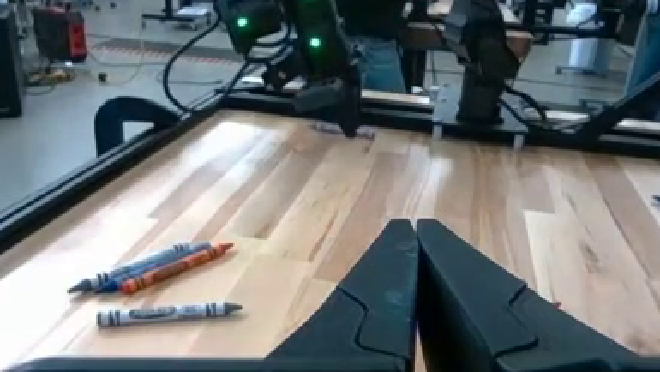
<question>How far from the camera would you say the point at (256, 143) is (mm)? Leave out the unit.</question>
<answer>693</answer>
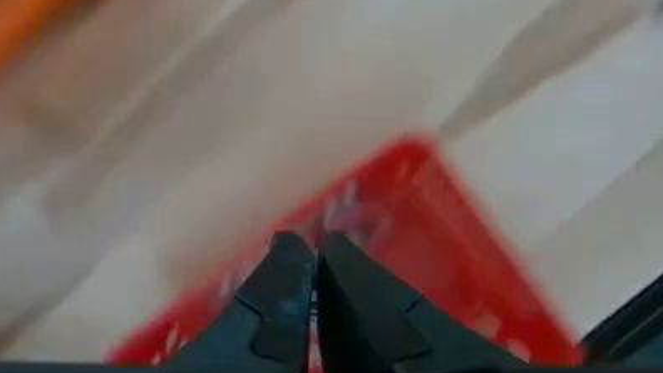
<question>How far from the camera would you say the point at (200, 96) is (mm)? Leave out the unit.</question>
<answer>247</answer>
